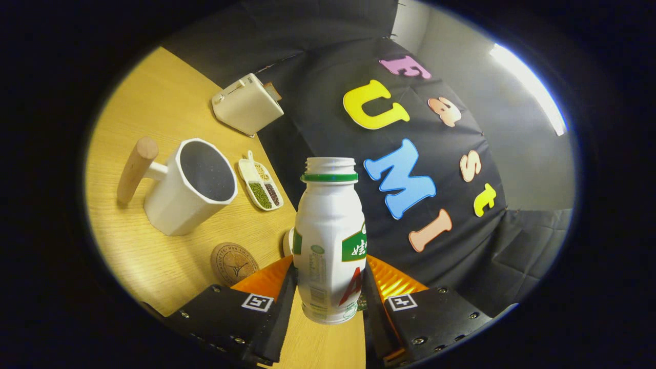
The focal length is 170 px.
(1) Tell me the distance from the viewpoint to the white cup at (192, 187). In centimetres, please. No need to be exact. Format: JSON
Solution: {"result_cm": 7}
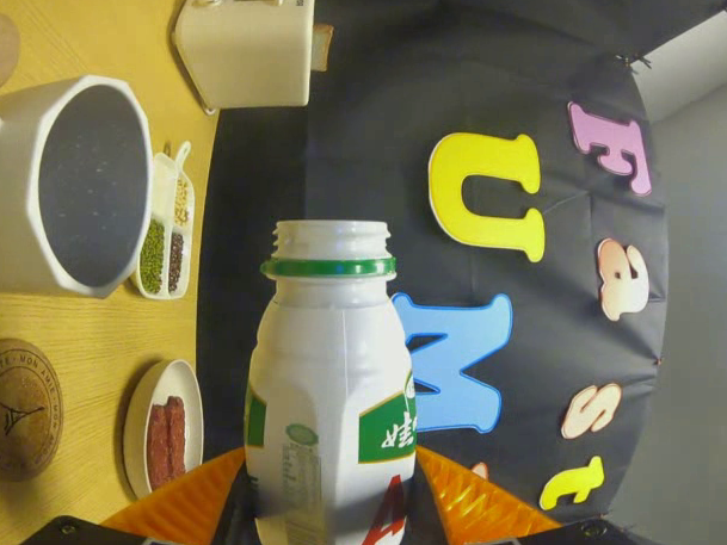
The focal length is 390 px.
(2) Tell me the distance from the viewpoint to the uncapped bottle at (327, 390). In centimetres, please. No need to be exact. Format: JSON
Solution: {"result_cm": 9}
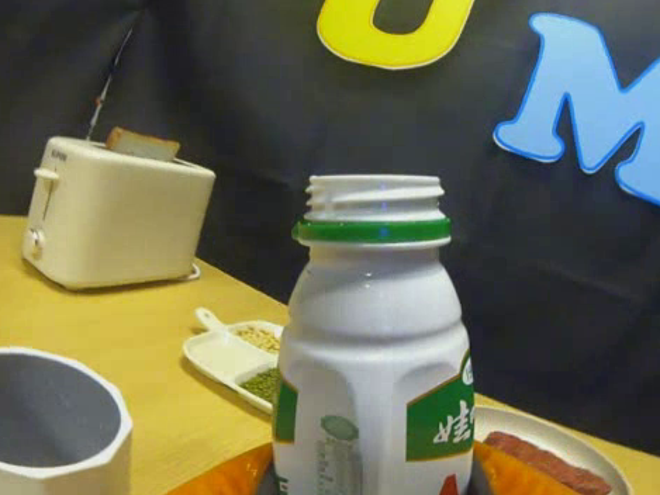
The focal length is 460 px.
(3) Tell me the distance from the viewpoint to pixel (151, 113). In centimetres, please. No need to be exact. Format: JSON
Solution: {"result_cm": 95}
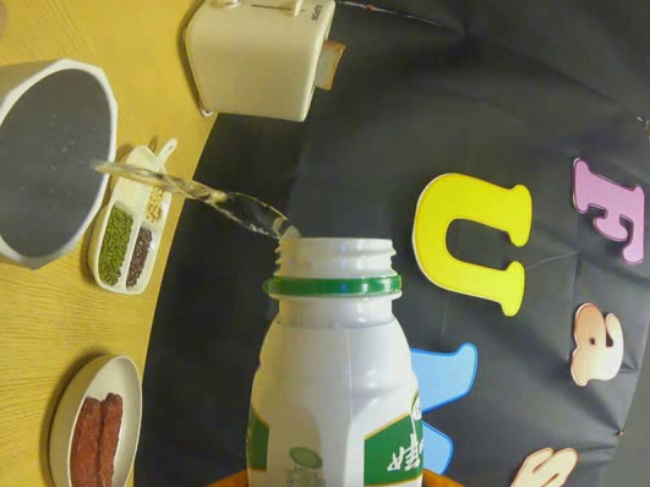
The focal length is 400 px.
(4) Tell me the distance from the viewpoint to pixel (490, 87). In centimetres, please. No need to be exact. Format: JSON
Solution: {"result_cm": 96}
